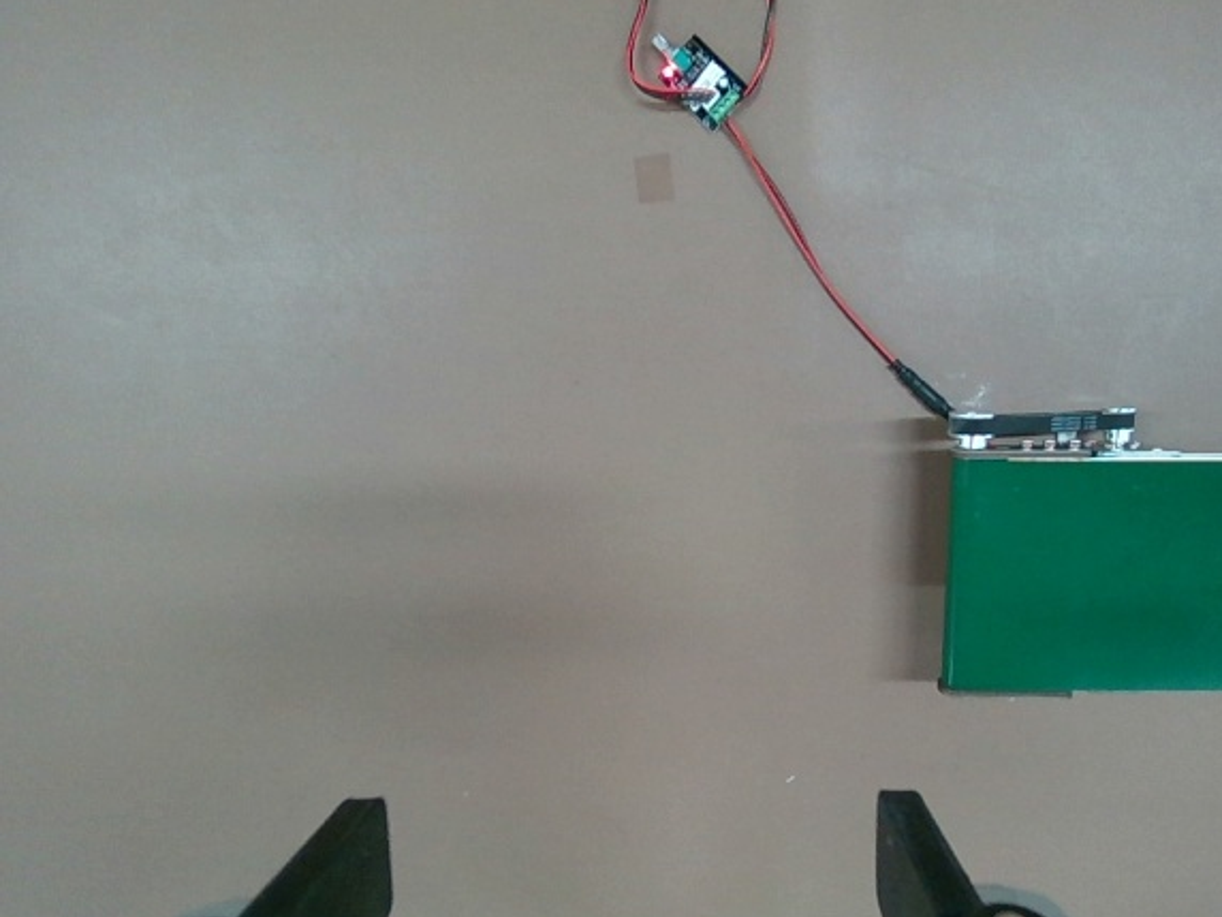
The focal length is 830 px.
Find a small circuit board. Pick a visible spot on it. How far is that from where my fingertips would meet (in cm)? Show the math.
Where the fingertips would meet: at (638, 814), depth ≈ 16.4 cm
Small circuit board: at (695, 69), depth ≈ 52.4 cm
Ahead = object depth - fingertip depth = 52.4 - 16.4 = 36.0 cm
Right of the fingertips ≈ 1.4 cm
Down from the fingertips ≈ -33.7 cm
Distance = sqrt(ahead^2 + right^2 + down^2) = sqrt(36.0^2 + 1.4^2 + (-33.7)^2) = 49.3 cm
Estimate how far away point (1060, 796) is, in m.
0.613
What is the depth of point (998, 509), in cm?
50.6
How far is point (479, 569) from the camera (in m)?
0.602
